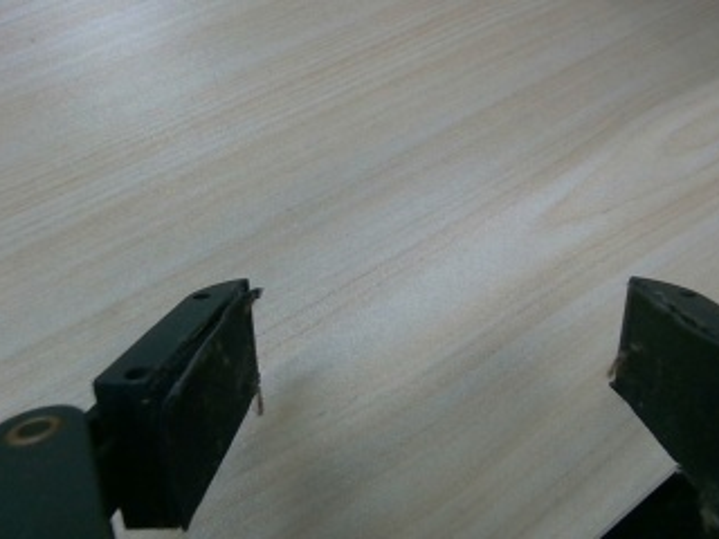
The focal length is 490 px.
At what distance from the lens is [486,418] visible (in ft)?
0.366

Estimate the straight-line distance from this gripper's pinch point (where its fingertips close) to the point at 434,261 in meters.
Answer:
0.019

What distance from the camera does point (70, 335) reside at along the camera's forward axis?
0.407ft

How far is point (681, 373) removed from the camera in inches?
2.87

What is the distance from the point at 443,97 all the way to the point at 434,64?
0.015 metres

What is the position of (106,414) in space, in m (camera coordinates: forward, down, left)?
(0.064, 0.018, 0.032)

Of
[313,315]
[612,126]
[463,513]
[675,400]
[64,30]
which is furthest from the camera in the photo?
[64,30]

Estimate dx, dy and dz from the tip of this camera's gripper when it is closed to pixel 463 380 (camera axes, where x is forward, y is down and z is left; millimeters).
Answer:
(3, 19, -6)

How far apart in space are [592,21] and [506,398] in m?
0.139

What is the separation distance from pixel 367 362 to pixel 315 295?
2.2 cm

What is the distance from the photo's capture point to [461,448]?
109 mm

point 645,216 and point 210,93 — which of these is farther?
point 210,93

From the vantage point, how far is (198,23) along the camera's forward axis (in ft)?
0.554

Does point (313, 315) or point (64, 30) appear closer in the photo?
point (313, 315)

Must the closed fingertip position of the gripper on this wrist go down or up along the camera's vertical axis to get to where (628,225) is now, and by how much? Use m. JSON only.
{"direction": "up", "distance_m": 0.020}

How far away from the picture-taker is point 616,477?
0.105 m

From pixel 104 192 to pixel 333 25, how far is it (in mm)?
91

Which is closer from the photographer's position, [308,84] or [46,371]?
[46,371]

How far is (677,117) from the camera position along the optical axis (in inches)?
5.79

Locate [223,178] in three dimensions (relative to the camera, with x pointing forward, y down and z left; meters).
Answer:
(0.142, -0.026, 0.038)

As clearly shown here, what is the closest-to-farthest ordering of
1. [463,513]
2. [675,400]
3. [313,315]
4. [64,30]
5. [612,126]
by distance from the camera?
1. [675,400]
2. [463,513]
3. [313,315]
4. [612,126]
5. [64,30]

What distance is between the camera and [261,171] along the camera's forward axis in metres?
0.143

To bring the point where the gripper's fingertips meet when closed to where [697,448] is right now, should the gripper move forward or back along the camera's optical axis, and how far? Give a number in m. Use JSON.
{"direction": "back", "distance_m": 0.042}

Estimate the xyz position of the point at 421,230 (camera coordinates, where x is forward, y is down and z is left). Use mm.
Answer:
(133, -11, -17)

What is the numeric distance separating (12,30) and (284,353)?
145 mm

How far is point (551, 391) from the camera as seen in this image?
0.372ft

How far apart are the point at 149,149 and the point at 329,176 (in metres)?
0.053
